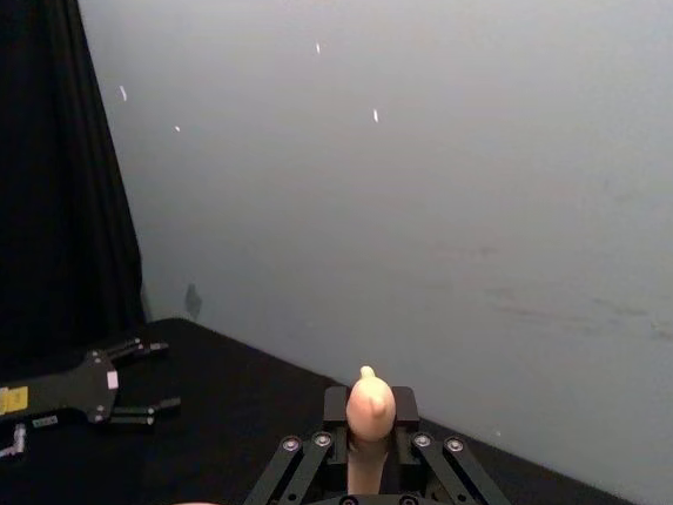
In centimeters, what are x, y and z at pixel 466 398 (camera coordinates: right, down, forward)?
(14.9, 16.7, 52.2)

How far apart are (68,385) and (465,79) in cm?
46.4

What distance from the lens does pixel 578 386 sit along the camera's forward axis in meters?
0.43

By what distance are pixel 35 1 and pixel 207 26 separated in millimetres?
472

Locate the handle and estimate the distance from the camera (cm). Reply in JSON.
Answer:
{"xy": [368, 415], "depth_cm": 14.1}

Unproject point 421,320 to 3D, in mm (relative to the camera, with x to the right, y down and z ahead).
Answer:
(99, 79, 540)

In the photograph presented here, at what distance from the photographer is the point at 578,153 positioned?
1.255 feet

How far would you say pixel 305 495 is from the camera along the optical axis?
0.11 meters

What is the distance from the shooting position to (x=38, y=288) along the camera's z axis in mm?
952

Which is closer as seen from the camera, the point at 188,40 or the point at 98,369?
the point at 98,369

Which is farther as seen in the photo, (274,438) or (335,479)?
(274,438)

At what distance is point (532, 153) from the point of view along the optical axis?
1.339ft

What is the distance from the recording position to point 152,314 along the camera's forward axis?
106.8cm

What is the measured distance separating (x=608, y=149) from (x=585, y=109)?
38mm

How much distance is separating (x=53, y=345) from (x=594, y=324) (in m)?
1.02

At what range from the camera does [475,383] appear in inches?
20.05

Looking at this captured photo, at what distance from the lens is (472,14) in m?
0.42

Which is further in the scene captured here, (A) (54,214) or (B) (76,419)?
(A) (54,214)
